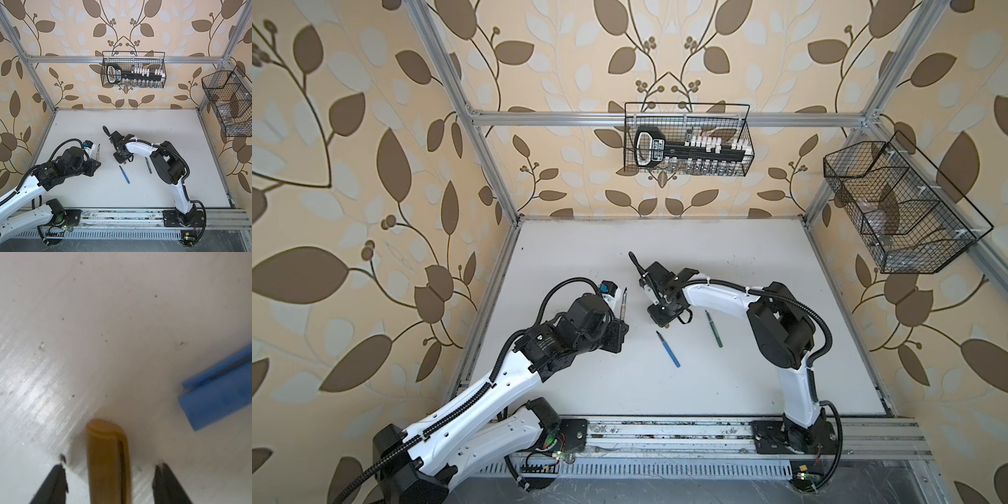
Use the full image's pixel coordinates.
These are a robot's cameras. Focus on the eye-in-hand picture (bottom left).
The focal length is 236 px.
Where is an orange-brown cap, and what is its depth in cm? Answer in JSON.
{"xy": [107, 489], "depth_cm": 9.5}
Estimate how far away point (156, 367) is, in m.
0.09
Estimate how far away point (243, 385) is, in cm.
8.4
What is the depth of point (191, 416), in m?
0.09
